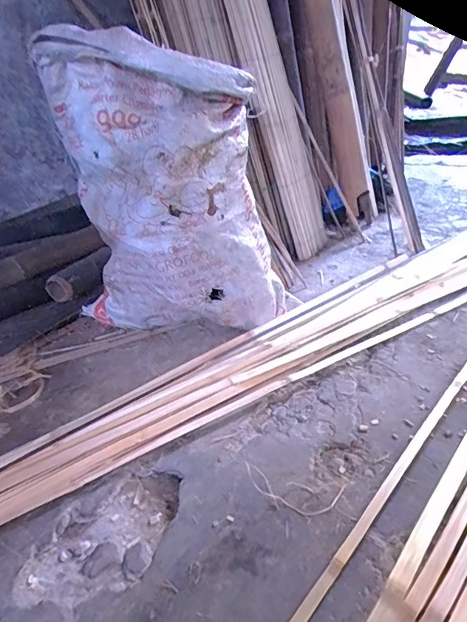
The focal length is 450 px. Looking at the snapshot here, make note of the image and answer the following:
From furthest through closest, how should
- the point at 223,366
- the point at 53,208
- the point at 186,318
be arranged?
the point at 53,208 → the point at 186,318 → the point at 223,366

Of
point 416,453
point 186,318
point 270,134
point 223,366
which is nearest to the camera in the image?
point 416,453

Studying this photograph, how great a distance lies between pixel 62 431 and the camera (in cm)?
85.0

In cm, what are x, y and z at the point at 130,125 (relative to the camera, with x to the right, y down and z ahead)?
(-19.0, -34.1, 82.8)

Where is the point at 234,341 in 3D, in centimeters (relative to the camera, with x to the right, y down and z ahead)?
(0.3, 7.0, 102.3)

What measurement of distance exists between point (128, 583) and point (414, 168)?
196.2 cm

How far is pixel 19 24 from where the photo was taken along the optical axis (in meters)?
1.327

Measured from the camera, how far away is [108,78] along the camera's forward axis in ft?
2.624

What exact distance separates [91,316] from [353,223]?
0.890m

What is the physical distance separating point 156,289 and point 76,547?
51.3cm

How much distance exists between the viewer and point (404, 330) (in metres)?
1.038

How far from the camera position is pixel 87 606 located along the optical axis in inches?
23.85

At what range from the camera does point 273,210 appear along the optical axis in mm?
1318

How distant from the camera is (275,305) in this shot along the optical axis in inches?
43.29

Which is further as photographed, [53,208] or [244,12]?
[53,208]

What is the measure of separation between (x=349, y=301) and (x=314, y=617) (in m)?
0.723

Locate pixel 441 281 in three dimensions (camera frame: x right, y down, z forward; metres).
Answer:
(0.542, -0.078, 1.169)

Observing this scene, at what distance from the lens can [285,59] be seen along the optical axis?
1416mm

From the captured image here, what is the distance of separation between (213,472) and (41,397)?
1.462 ft

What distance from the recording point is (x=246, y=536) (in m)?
0.665

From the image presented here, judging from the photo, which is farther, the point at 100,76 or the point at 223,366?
the point at 223,366

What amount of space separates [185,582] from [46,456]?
0.342 m

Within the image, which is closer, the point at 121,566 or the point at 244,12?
the point at 121,566
